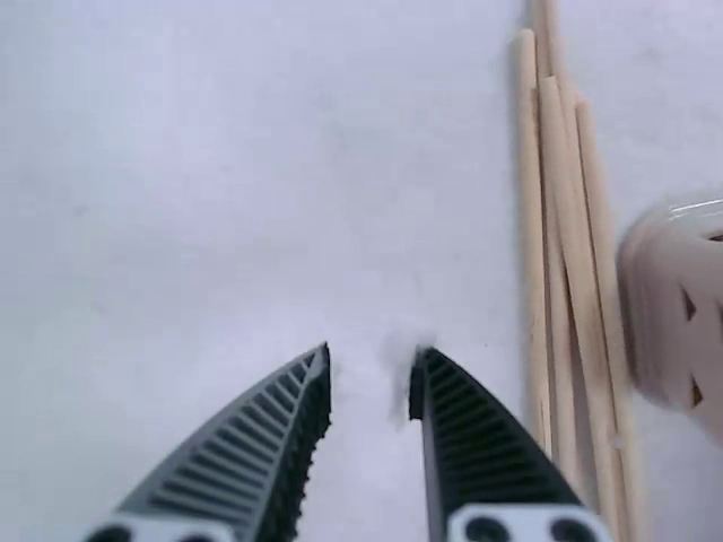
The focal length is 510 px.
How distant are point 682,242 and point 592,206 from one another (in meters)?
0.028

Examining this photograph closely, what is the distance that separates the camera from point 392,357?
0.181 meters

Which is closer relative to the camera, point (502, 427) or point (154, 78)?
point (502, 427)

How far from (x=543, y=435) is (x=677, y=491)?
5.6 cm

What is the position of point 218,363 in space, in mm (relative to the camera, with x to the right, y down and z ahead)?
(-52, 33, 184)

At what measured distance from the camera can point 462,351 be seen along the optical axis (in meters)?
0.180

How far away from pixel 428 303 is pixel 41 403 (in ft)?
0.484

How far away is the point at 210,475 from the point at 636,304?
0.145 m

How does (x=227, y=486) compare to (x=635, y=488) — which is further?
(x=635, y=488)

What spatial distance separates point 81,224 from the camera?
17.6 centimetres

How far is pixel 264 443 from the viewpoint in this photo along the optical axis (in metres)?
0.096

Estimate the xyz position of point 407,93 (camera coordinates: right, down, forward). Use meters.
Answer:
(0.015, -0.058, 0.165)

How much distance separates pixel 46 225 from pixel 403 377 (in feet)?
0.444

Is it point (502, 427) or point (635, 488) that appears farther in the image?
point (635, 488)

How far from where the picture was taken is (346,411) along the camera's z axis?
0.186 m

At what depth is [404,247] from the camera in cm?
17.4

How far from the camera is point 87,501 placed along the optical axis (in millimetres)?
196

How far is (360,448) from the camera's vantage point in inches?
7.39

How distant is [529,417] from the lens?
18.3cm

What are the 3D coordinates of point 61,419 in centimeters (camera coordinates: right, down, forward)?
(-11.2, 5.5, 19.0)
